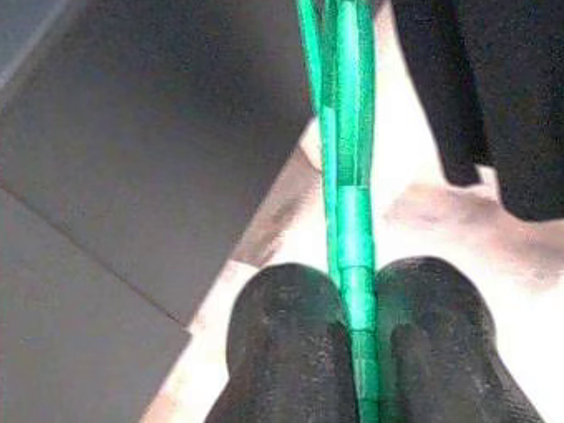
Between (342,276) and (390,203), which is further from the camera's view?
(390,203)

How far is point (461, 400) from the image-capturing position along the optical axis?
0.207 feet

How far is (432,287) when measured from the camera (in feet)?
0.270

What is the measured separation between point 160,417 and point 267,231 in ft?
0.999

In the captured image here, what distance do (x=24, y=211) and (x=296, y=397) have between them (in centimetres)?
48.7

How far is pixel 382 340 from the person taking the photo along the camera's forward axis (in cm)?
8.2

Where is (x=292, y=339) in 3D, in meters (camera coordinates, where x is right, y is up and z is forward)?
(0.001, -0.014, 0.074)

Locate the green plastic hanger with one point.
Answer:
(347, 173)

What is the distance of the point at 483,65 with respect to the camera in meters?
0.578

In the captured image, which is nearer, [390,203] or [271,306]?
[271,306]

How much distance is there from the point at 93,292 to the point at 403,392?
1.829 feet

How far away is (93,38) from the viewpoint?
529 mm

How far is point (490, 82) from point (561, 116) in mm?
68

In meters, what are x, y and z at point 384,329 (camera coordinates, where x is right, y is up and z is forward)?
(0.013, -0.015, 0.083)

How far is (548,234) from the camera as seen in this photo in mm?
841

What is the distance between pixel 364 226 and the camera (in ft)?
0.327

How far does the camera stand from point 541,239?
2.761 ft

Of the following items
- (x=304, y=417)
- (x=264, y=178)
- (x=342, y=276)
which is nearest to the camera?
(x=304, y=417)
